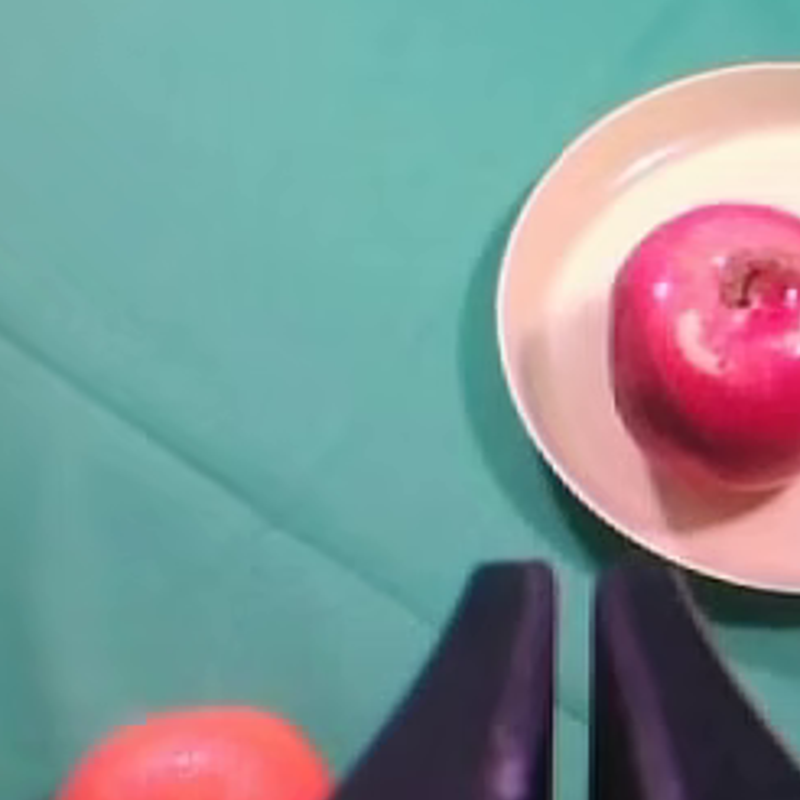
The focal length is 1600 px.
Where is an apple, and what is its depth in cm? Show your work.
Location: (739, 352)
Edge pixels: (739, 203), (739, 489)
Span in the image = 489 − 203 = 286 px
Physical span ≈ 8.0 cm
Distance = focal length × physical span / span in the image = 1600 × 8.0 / 286 = 44.8 cm
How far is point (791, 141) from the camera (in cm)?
54.3
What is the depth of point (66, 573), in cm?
47.6
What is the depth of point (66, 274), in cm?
53.3
